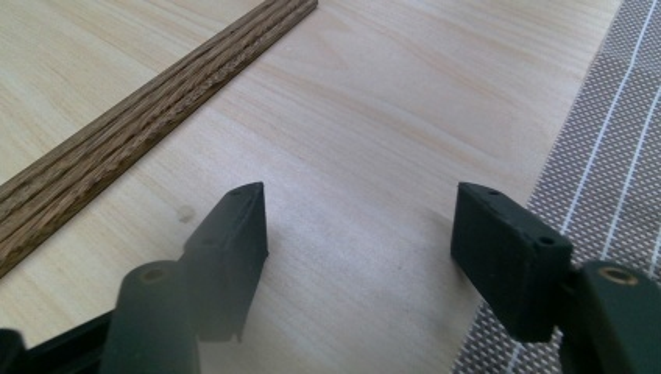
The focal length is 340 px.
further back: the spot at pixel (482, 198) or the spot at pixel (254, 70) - The spot at pixel (254, 70).
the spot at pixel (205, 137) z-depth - 12.8 cm.
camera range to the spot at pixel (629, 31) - 15.4 cm.
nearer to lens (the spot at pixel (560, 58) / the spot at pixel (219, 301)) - The spot at pixel (219, 301).
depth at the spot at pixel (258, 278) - 9.7 cm.
